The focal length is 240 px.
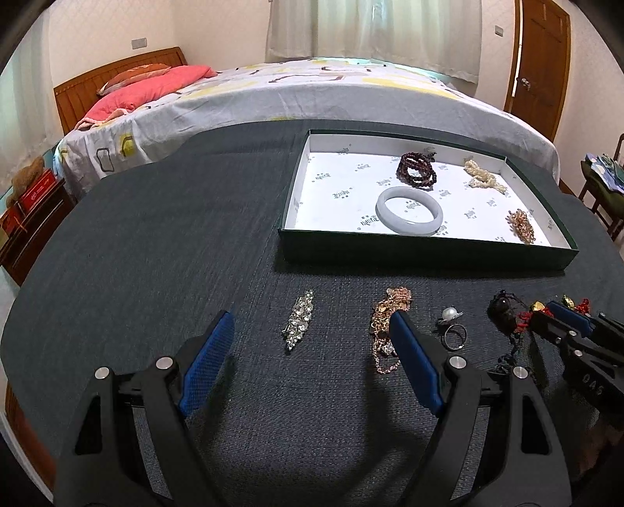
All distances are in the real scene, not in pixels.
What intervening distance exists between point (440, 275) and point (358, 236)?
8.0 cm

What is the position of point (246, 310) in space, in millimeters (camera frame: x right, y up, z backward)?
(-46, -41, -161)

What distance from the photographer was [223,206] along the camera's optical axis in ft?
0.80

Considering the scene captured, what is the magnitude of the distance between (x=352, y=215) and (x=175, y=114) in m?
0.62

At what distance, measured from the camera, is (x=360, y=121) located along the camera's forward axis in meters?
0.46

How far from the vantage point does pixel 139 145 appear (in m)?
0.56

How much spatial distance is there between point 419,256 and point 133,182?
428 mm

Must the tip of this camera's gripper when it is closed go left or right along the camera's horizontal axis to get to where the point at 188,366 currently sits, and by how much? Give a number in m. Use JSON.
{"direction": "left", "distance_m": 0.045}

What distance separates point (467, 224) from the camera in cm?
21.4

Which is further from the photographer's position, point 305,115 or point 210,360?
point 305,115

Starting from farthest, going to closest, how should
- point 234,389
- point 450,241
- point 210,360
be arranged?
point 450,241
point 234,389
point 210,360

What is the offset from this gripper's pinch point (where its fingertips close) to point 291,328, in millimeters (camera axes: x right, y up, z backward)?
(-12, -13, -13)

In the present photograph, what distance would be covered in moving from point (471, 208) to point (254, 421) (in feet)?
0.95

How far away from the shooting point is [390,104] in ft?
1.48

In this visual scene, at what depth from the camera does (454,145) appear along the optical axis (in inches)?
11.30

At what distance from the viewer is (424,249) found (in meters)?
0.16

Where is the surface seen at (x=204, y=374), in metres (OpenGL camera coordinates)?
(-0.042, -0.047, -0.077)

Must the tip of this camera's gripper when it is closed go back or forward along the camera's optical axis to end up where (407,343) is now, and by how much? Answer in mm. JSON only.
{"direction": "back", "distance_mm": 40}

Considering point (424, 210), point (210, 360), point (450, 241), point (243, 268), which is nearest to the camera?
point (210, 360)

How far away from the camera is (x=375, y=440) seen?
10.0cm

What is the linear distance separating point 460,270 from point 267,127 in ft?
1.46

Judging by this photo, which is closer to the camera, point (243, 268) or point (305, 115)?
point (243, 268)

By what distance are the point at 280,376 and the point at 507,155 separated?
2.168ft

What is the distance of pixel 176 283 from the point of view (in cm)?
17.6

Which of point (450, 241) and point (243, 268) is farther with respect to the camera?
point (243, 268)

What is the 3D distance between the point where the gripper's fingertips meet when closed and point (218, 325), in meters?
0.05

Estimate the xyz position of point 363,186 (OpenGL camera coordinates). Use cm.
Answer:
(5.7, 7.3, -25.8)
